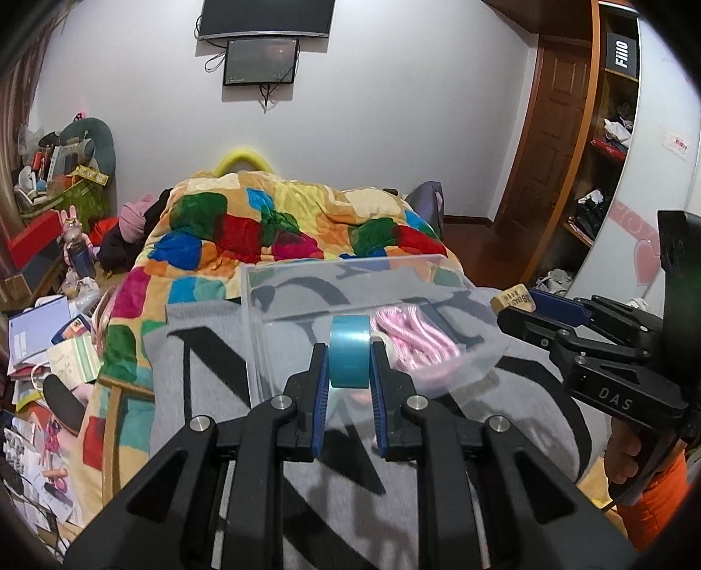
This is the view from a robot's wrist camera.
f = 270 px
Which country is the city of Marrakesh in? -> Marrakesh is in Morocco.
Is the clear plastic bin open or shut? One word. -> Open
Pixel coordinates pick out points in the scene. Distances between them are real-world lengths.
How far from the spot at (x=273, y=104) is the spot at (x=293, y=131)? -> 0.22 metres.
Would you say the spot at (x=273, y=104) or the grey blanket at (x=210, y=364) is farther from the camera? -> The spot at (x=273, y=104).
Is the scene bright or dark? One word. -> Bright
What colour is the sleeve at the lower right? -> Bright orange
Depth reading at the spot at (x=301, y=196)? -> 0.82 metres.
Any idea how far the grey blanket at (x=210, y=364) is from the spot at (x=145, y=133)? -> 1.63 metres.
